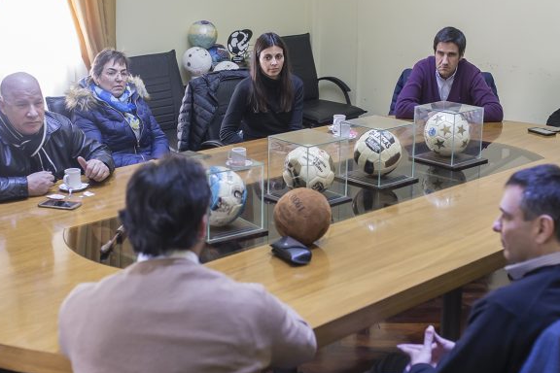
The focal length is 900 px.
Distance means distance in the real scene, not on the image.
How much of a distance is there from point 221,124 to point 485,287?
1.67m

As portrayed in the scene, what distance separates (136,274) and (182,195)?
0.20 m

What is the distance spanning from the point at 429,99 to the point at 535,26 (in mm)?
1310

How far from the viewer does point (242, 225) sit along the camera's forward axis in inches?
124

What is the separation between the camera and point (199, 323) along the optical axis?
1856mm

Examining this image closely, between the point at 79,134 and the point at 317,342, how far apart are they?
1.80m

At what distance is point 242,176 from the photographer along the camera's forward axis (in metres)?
3.36

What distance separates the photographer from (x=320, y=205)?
290 centimetres

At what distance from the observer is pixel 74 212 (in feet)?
10.9

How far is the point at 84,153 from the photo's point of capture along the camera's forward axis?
385 centimetres

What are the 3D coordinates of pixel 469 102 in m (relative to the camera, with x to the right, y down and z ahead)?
(1.07, -0.48, 5.07)

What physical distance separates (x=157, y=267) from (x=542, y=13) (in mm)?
4636

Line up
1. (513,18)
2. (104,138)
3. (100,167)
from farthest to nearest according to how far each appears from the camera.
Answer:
(513,18), (104,138), (100,167)

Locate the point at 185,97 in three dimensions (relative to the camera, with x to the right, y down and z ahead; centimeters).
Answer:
(-52, -49, 494)

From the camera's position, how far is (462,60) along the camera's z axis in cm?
505

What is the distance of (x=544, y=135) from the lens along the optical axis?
15.1 ft

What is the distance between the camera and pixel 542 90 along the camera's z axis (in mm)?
5998

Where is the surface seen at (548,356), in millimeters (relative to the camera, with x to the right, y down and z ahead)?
(579, 366, 1925)

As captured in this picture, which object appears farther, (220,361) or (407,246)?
(407,246)

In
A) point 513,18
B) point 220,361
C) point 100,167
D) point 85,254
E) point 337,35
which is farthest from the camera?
point 337,35

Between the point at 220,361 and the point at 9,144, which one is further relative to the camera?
the point at 9,144

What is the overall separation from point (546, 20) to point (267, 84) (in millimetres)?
2169

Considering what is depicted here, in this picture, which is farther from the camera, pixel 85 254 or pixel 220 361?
pixel 85 254
